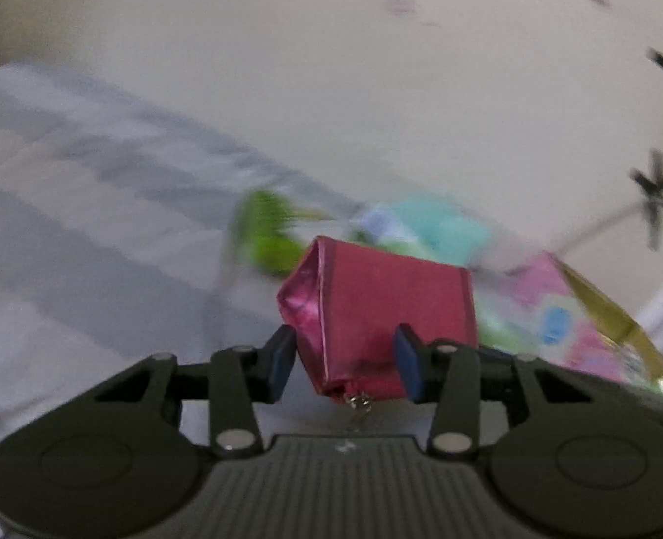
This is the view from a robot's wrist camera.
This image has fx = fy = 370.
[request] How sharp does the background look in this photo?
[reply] The background is quite blurry.
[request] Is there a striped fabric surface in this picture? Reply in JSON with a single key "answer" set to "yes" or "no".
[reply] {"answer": "yes"}
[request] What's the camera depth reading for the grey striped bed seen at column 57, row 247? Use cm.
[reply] 16.5 cm
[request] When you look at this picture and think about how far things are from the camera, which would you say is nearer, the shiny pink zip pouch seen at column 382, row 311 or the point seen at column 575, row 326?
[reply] The shiny pink zip pouch
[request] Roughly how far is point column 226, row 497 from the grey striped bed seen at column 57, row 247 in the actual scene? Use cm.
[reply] 18.7 cm
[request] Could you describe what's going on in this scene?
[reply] A dark gripper reaches in from the bottom of the view, with a reddish-pink pouch between its two fingers. Behind it are blurry items in green, turquoise and pink, resting on a grey and white striped cloth. A plain pale wall fills the background.
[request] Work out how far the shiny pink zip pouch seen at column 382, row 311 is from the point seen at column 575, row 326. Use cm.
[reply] 30.4 cm
